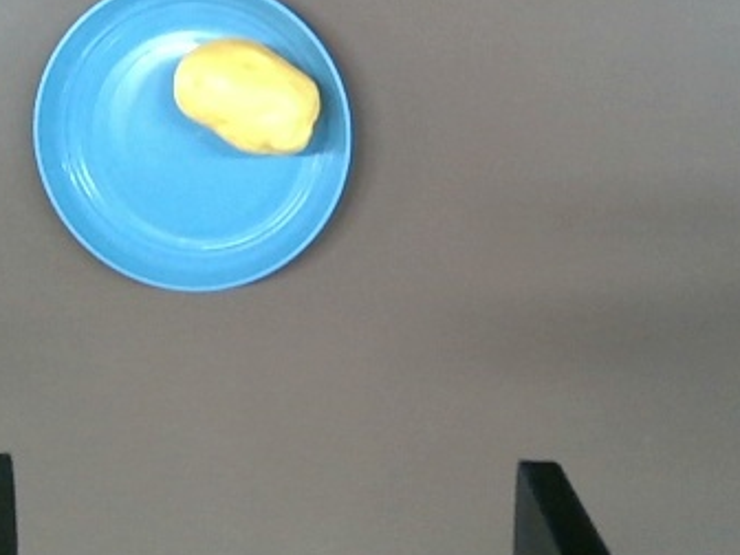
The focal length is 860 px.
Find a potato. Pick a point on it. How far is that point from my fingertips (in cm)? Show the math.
Where the fingertips would meet: at (273, 476), depth ≈ 16.4 cm
Potato: at (249, 98), depth ≈ 50.2 cm
Ahead = object depth − fingertip depth = 50.2 − 16.4 = 33.8 cm
Right of the fingertips ≈ -3.6 cm
Down from the fingertips ≈ -10.0 cm
Distance = √(ahead² + right² + down²) = √(33.8² + (-3.6)² + (-10.0)²) = 35.4 cm
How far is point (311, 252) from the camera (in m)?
0.57
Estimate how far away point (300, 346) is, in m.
0.58
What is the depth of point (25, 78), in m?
0.56
